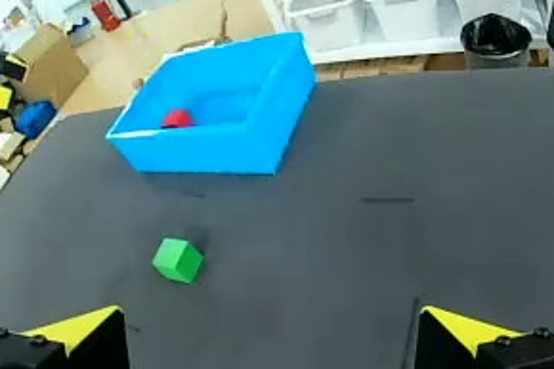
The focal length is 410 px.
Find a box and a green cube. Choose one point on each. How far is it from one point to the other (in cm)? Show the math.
Box: pixel (214, 144), depth ≈ 40.6 cm
Green cube: pixel (174, 260), depth ≈ 34.7 cm
Difference across the image ≈ 11.1 cm
Depth difference = 40.6 - 34.7 = 5.9 cm
Straight-line distance = sqrt(difference across the image^2 + depth difference^2) = sqrt(11.1^2 + 5.9^2) = 12.6 cm
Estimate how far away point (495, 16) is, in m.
1.21
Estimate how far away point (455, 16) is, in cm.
136.9
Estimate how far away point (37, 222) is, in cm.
54.7
